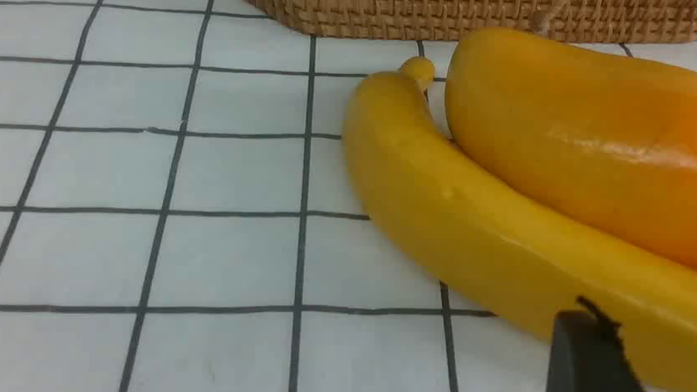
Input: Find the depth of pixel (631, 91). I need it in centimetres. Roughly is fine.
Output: 22
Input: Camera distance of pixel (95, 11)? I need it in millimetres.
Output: 338
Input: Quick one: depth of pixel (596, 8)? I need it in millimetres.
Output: 328
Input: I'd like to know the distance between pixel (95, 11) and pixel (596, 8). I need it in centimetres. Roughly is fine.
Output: 22
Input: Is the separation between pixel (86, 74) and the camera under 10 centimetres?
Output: no
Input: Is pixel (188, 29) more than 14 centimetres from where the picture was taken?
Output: yes
